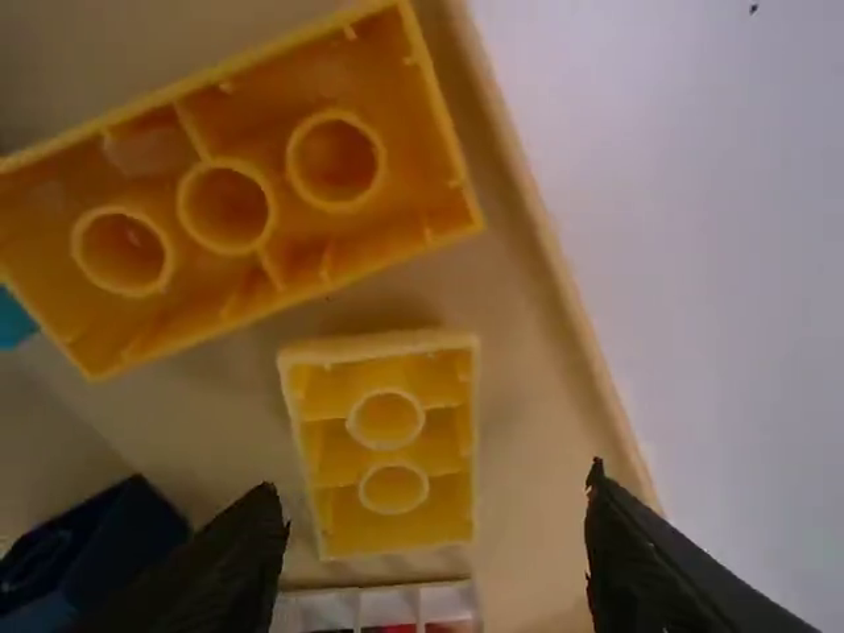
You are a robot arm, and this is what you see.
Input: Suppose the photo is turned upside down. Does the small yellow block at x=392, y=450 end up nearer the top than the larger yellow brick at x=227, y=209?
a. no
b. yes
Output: b
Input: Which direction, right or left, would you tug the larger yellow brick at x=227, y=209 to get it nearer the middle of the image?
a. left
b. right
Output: b
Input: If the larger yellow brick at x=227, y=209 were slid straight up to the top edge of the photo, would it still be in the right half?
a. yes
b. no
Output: b
